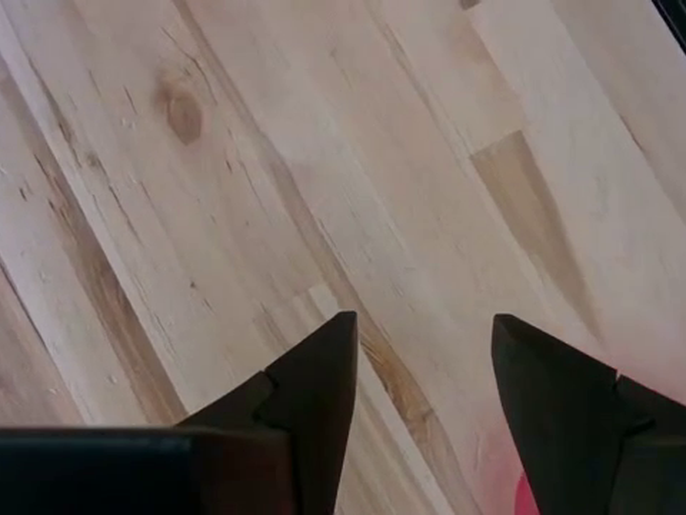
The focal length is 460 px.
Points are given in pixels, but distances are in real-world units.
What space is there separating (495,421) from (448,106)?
0.160 metres

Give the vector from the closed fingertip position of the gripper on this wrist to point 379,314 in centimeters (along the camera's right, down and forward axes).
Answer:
(-0.2, 0.7, 11.9)

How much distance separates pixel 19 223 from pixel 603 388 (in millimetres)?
267

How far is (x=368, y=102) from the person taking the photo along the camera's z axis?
0.239 metres

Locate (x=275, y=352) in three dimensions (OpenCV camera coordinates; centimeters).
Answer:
(-3.2, 4.6, 22.8)

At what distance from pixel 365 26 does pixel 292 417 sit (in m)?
0.231

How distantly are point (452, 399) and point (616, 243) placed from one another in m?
0.116

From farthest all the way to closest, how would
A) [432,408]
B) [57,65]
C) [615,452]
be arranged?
1. [57,65]
2. [432,408]
3. [615,452]

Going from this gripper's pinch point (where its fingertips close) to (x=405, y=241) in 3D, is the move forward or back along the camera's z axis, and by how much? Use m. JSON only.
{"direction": "forward", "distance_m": 0.122}

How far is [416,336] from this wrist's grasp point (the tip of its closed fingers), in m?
0.120

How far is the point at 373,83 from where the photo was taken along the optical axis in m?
0.240

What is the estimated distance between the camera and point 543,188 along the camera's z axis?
9.03 inches

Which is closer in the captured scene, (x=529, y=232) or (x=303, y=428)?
(x=303, y=428)

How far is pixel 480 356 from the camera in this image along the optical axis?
22.2cm

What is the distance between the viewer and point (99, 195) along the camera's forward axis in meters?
0.241

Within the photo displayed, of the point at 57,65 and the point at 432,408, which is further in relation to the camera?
the point at 57,65

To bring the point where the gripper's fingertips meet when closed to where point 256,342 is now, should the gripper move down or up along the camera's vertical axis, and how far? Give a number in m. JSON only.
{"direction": "down", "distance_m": 0.021}

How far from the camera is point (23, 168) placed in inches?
9.61

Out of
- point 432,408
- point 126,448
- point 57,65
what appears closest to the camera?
point 126,448

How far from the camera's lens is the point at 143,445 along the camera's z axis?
3.6 cm

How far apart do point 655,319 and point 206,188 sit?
23.6cm

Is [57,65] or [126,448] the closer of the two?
[126,448]

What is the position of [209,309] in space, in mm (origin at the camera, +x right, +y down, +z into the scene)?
(-64, 25, 232)

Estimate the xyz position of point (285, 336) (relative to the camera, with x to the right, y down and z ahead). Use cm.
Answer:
(-2.8, 3.9, 22.9)

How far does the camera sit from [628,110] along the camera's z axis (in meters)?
0.231

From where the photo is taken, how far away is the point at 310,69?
0.795ft

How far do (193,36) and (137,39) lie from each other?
28mm
